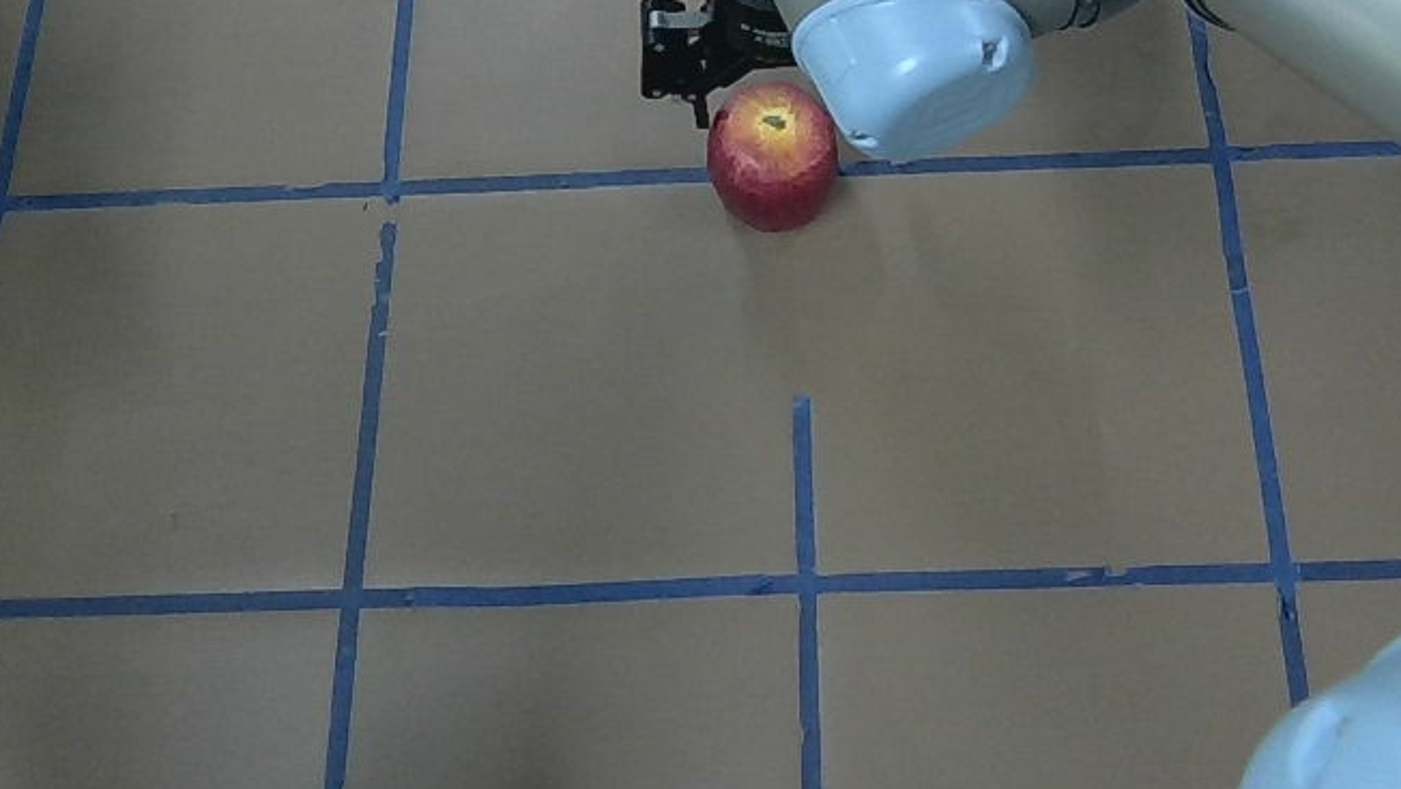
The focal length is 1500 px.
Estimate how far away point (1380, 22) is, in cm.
42.4
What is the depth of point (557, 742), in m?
0.758
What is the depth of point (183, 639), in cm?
79.3
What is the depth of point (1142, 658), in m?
0.763
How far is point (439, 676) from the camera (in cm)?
77.3
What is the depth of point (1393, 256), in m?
0.838
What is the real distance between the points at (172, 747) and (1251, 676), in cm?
54.9
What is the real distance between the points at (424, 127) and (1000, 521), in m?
0.410
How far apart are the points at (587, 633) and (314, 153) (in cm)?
33.4
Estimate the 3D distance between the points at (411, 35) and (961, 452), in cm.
42.6
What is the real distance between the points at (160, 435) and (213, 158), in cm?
17.2
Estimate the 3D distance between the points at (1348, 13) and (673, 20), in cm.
37.8
